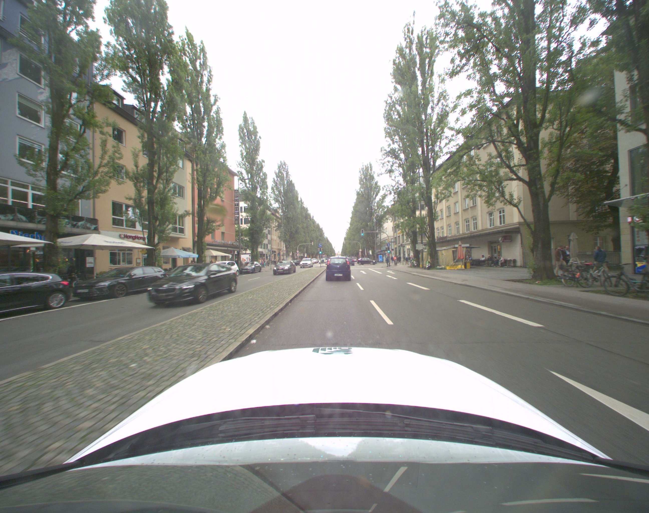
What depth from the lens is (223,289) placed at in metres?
10.5

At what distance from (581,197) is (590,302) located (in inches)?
668

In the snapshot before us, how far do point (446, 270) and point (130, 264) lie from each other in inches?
1254

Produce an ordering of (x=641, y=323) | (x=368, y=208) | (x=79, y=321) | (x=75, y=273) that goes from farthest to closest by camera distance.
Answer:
(x=368, y=208), (x=75, y=273), (x=79, y=321), (x=641, y=323)

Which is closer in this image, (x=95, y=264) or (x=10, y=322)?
(x=10, y=322)

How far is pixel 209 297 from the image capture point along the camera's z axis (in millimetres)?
9328

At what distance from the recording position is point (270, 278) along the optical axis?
1942cm

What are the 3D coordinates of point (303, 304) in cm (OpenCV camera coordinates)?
(-84, 157, 783)

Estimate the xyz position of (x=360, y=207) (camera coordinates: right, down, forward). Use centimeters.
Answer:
(1011, -1483, 7699)

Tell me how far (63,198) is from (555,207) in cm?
3741

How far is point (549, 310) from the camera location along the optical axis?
667cm

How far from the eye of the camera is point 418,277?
18.2m

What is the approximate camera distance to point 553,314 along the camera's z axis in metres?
6.16

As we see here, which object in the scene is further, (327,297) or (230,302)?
(327,297)

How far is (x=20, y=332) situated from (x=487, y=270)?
2599 cm

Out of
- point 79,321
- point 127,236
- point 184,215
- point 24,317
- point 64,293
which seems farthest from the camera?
point 184,215

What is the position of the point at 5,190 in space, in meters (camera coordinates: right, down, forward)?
(-23.92, -4.70, 17.94)

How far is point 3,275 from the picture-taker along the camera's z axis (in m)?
17.5

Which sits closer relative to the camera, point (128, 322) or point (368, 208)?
point (128, 322)

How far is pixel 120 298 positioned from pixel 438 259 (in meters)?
26.3

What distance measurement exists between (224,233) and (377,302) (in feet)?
138

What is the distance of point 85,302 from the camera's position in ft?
34.7

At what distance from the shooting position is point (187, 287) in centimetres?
888
